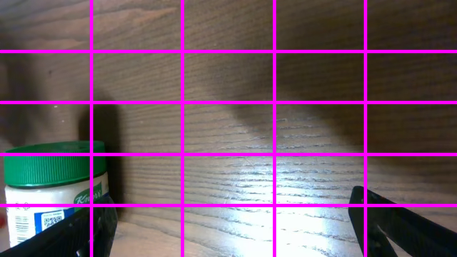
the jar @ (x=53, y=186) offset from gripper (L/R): Left 5 inches.
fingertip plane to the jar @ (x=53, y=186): 2 inches.
